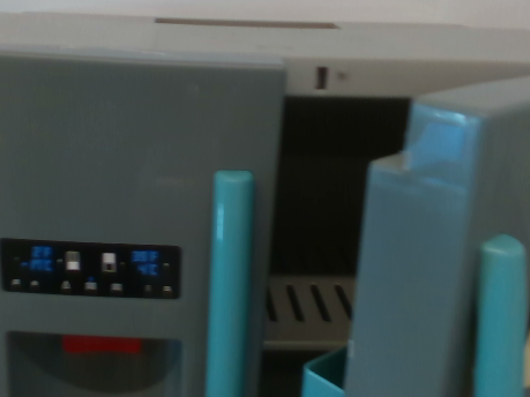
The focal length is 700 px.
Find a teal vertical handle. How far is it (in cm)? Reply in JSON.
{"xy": [224, 379], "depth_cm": 34.4}
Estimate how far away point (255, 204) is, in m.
0.33
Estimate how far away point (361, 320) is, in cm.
29.1
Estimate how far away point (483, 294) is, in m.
0.26
